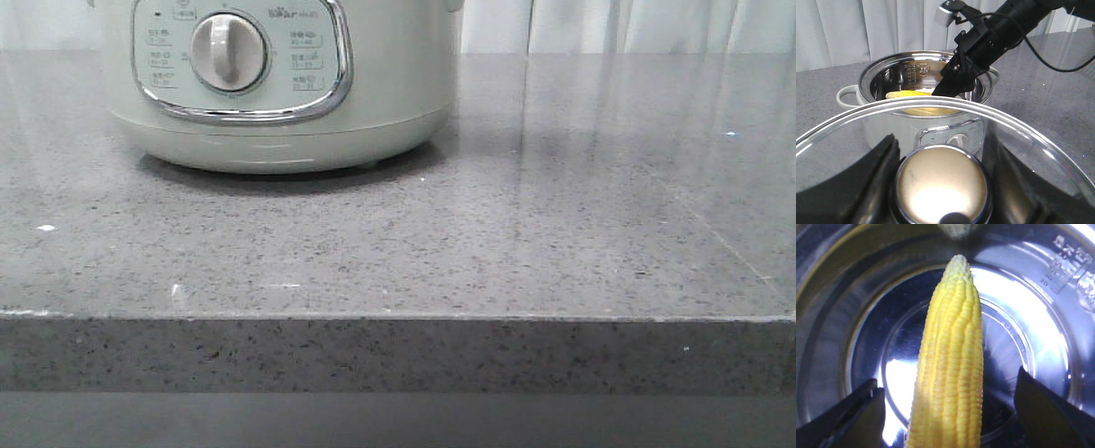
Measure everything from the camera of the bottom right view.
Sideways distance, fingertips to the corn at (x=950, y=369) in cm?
right 0.1
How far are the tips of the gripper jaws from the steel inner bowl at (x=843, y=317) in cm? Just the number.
11.3
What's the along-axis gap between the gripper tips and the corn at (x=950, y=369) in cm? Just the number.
3.7
